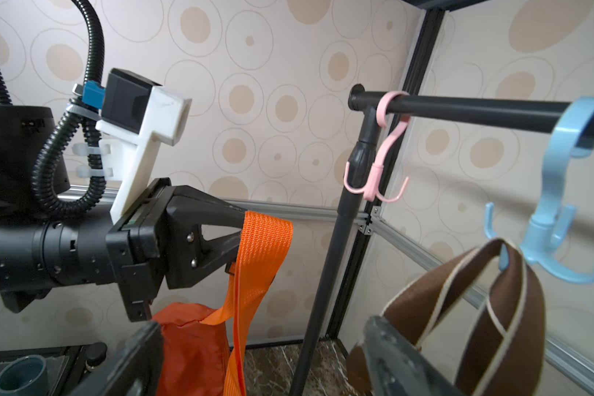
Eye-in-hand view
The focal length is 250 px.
Input: Robot, how far forward along the approach axis is the blue hook from your fingertips? Measure in cm. Reply in plain English.
Output: 8.4 cm along the approach axis.
Input: how far is the strap at 265,236 in front of gripper along the direction its pointing
Measure in cm. Reply in plain English.
Output: About 9.1 cm, forward only.
Input: From the wrist camera, does the blue hook show up left or right of the gripper? Reply in plain English.
Output: Going by the photo, right.
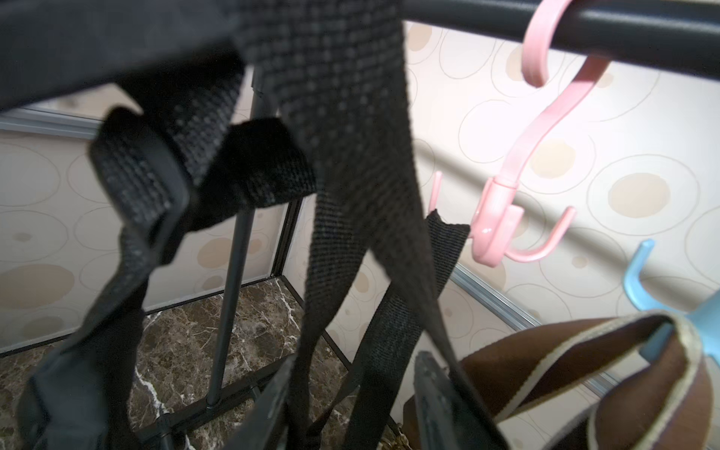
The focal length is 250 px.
Input: Robot, how far forward along the approach axis is the blue hook from your fingertips? Measure in cm. Reply in plain English.
Output: 4.0 cm along the approach axis.
Input: From the wrist camera, does the blue hook show up left or right of the gripper? Reply in plain English.
Output: Going by the photo, right.
